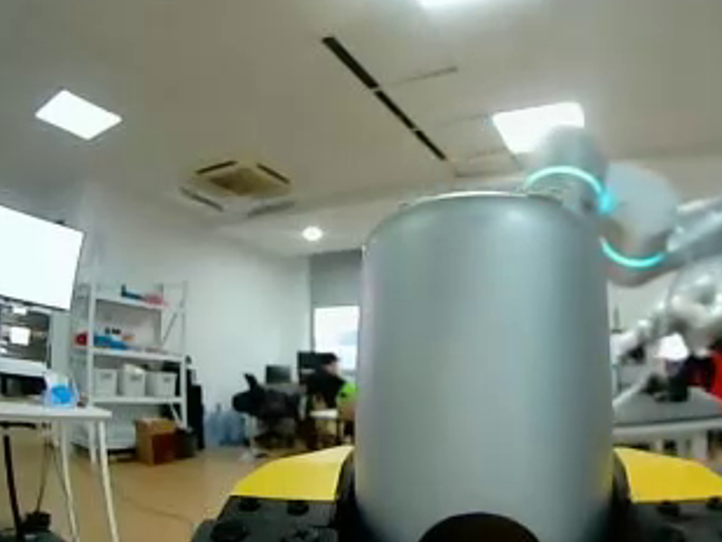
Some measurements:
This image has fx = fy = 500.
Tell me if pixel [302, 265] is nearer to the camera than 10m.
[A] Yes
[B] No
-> [A] Yes
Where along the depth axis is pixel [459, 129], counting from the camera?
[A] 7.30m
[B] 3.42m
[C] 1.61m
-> [B] 3.42m
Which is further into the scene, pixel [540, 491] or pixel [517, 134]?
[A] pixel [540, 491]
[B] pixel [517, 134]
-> [B] pixel [517, 134]
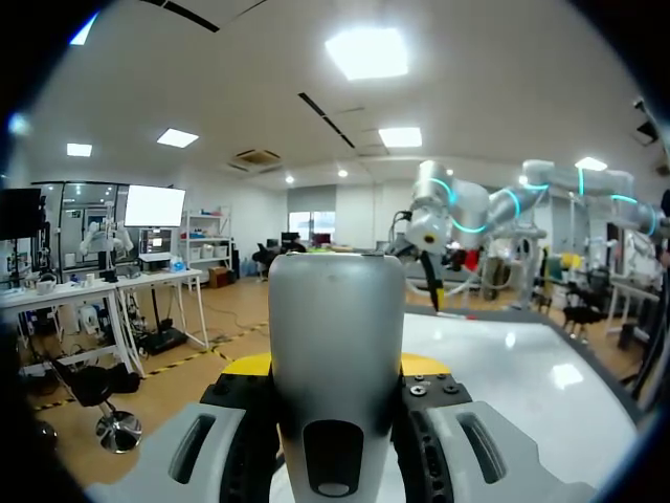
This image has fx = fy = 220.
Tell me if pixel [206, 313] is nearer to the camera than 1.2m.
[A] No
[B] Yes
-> [A] No
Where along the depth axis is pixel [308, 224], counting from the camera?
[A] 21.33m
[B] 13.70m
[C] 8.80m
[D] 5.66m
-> [D] 5.66m
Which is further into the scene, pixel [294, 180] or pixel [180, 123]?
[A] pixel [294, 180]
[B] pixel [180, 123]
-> [A] pixel [294, 180]
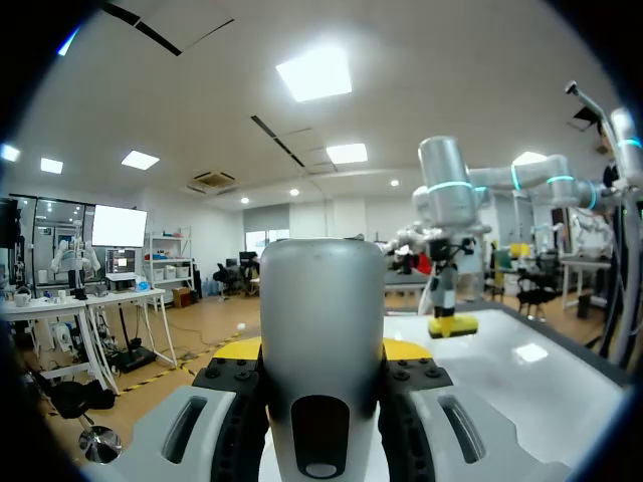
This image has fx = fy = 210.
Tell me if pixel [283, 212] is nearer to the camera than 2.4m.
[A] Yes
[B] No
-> [B] No
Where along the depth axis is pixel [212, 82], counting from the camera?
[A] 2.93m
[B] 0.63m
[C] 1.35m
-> [C] 1.35m
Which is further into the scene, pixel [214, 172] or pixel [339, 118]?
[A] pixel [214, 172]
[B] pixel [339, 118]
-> [A] pixel [214, 172]
